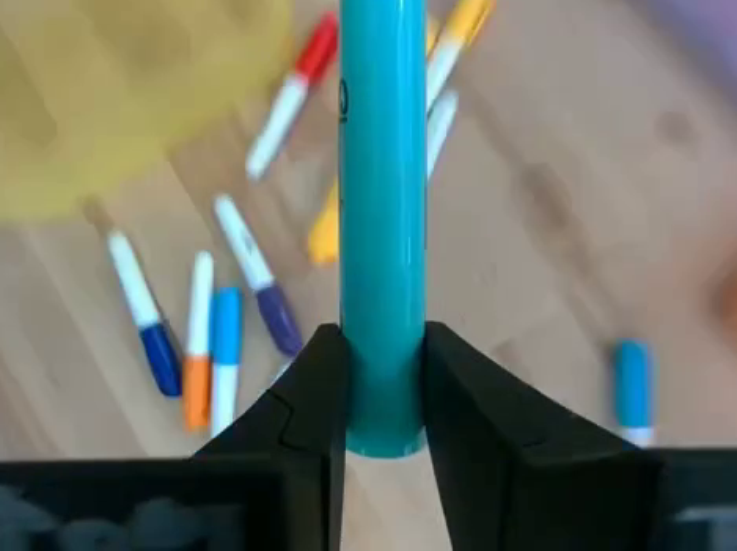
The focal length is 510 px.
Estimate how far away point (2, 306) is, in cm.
27.6
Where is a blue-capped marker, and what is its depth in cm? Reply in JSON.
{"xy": [634, 361], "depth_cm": 22.5}
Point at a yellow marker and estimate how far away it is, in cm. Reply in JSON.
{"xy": [473, 10], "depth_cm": 24.0}
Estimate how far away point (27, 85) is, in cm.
27.7
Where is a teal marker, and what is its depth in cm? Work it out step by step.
Location: (382, 88)
Opposite edges: (340, 222), (425, 222)
Apparent size = 425 - 340 = 85 px
Physical size ≈ 1.6 cm
Depth = focal length × physical size / apparent size = 510 × 1.6 / 85 = 9.6 cm
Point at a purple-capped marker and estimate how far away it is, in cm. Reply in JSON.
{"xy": [277, 316], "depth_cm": 24.6}
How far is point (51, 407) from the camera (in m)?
0.271
